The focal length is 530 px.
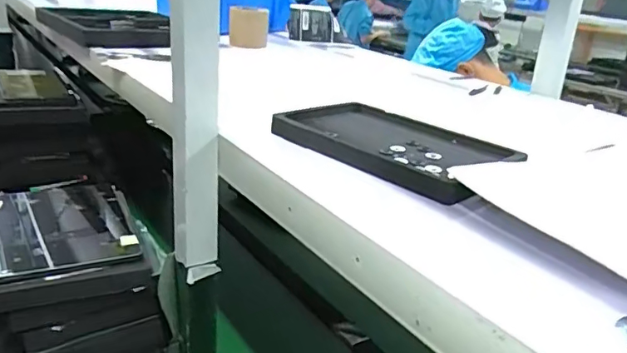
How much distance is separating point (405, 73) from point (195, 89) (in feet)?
1.800

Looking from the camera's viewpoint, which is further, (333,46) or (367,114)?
(333,46)

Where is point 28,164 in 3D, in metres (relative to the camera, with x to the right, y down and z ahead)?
(-0.820, -0.035, 1.525)

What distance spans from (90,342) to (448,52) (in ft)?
3.984

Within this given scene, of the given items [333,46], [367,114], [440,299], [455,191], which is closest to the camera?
[440,299]

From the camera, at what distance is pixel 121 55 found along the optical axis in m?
1.061

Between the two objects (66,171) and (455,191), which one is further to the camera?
(66,171)

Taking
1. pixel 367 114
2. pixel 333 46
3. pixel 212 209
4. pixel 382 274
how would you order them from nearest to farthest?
pixel 382 274
pixel 212 209
pixel 367 114
pixel 333 46

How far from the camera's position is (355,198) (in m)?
1.392

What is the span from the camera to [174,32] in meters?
0.686

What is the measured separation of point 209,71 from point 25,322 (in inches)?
16.54

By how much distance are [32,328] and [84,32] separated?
83.5 centimetres

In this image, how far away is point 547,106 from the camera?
960 mm

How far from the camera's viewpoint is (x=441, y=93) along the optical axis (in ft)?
3.533

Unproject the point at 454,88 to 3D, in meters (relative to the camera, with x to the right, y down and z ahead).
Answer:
(0.283, -0.176, 1.063)

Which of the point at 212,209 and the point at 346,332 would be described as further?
the point at 346,332

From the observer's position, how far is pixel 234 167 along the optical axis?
59.5 cm

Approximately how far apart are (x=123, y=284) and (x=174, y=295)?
2.53 inches

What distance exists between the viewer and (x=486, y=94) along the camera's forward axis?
1007mm

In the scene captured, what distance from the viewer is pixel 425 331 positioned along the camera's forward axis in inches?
14.15

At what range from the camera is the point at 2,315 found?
23.70 inches

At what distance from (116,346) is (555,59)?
0.883 meters

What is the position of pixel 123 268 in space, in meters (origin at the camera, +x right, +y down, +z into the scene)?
(-0.236, 0.114, 0.659)
